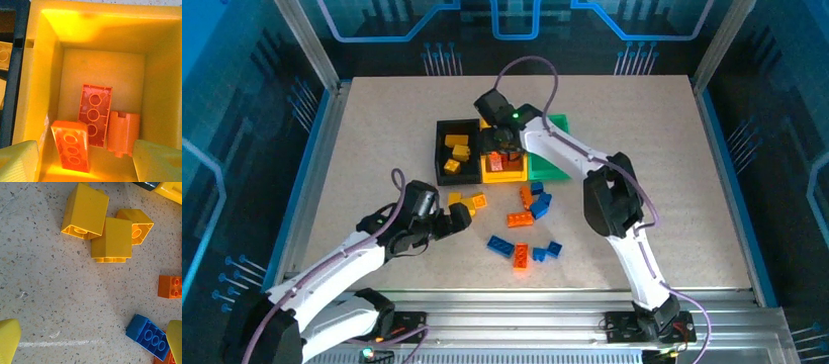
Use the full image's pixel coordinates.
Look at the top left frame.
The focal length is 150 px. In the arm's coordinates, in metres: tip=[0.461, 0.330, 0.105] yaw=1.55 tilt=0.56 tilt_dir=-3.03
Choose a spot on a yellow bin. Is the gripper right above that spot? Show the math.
Yellow bin: at (113, 22)
Where the gripper would land: (89, 135)
Error right in the image ≈ 0.021 m
Error up in the image ≈ 0.088 m
Image right, in the arm's axes = (cos(yaw), sin(yaw)) = (cos(1.55), sin(1.55)) = (0.021, 1.000)
Image up, in the arm's axes = (-sin(yaw), cos(yaw)) = (-1.000, 0.021)
Move = error right · image right + error up · image up = 0.021 · (0.021, 1.000) + 0.088 · (-1.000, 0.021) = (-0.088, 0.023) m
New position = tip + move = (0.461, 0.330) + (-0.088, 0.023) = (0.373, 0.353) m
Distance to move = √((-0.088)² + 0.023²) = 0.091 m
Lined up (within 0.02 m)? 0.091 ≥ 0.02, so no
